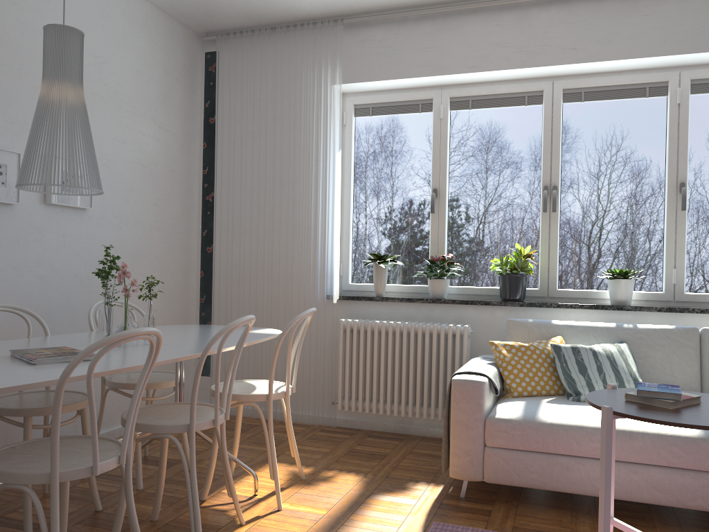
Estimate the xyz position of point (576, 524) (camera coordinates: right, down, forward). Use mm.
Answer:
(989, 1102, 2736)

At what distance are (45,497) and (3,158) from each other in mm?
1681

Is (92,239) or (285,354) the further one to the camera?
(285,354)

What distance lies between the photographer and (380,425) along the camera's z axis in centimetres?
427

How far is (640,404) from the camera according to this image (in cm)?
206

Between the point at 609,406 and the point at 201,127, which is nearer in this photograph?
the point at 609,406

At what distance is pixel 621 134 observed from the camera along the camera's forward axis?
158 inches

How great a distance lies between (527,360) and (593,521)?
87cm

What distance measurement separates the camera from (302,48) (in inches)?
174

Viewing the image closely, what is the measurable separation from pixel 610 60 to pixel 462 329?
1.90 meters

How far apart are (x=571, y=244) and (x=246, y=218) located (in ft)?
7.58

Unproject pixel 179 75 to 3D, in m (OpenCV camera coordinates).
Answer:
(-1.29, -1.48, 4.52)

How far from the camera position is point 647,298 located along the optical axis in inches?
155

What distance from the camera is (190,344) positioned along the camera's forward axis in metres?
2.63

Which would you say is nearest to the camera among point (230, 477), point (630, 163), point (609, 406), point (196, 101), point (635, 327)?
point (609, 406)

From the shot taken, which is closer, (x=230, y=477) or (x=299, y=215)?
(x=230, y=477)

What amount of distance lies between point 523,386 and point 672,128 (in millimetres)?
1991

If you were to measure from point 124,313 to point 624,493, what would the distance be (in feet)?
7.76

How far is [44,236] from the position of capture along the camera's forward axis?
3401 millimetres

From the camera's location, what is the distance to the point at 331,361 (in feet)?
14.2

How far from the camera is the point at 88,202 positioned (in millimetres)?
3642

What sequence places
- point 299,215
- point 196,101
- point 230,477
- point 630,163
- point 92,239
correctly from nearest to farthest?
point 230,477 < point 92,239 < point 630,163 < point 299,215 < point 196,101

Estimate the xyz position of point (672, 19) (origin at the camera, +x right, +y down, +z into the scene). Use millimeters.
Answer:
(1911, -1543, 3687)
